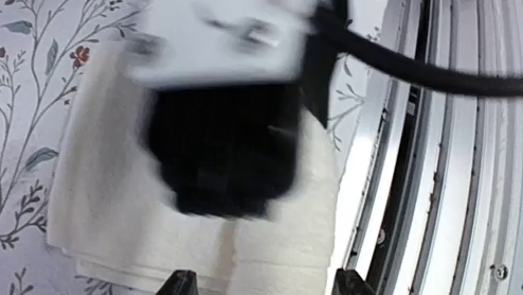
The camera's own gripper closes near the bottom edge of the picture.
the cream-white towel at (x=113, y=219) from gripper fingertips: 12 centimeters
